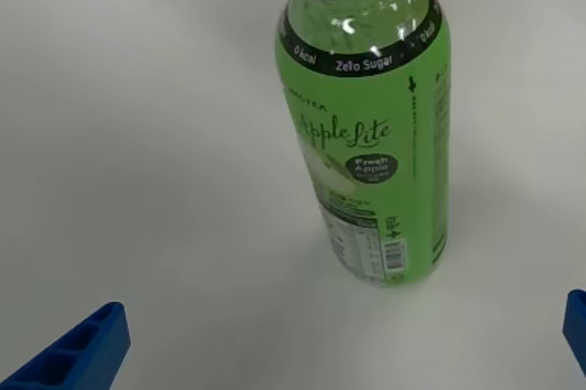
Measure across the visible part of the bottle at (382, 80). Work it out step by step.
Actual span ≈ 5.9 cm
Edge pixels: (281, 80), (450, 80)
Apparent span = 450 - 281 = 169 px
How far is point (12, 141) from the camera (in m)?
0.41
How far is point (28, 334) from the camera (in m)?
0.32
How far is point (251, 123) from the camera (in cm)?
39.6
